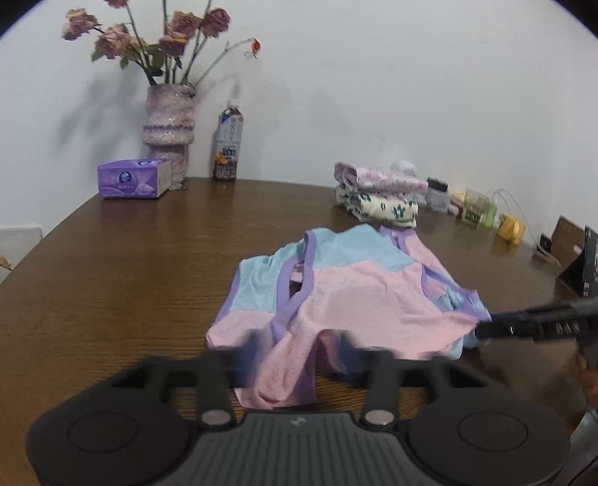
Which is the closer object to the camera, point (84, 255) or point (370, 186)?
point (84, 255)

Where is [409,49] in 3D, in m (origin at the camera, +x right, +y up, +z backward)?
(0.344, 0.687, -0.611)

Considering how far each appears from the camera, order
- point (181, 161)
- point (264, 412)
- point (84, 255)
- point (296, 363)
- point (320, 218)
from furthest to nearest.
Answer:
point (181, 161) → point (320, 218) → point (84, 255) → point (296, 363) → point (264, 412)

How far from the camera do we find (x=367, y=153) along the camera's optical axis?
2.535ft

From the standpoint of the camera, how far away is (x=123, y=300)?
0.221 m

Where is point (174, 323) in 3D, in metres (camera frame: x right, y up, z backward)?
(-0.104, -0.044, -0.213)

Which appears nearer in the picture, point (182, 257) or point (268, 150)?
point (182, 257)

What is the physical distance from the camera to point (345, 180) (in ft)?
1.816

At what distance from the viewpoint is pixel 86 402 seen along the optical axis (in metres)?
0.052

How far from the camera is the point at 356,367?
0.091 meters

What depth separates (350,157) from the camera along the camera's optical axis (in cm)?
76.9

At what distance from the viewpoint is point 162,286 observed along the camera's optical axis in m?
0.252

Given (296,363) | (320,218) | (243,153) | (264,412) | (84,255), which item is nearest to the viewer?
(264,412)

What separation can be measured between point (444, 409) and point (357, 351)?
4.9cm

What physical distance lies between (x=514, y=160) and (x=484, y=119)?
0.297 m

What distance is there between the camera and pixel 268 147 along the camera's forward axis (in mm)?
701

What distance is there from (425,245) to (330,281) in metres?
0.308

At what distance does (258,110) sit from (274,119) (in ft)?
0.169

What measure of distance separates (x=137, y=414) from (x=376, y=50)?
91.7 cm

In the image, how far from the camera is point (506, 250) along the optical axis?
62.1 cm

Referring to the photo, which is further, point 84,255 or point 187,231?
point 187,231

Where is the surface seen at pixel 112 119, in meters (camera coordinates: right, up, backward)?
(-0.504, 0.407, -0.542)

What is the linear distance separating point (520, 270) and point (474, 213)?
1.085 ft
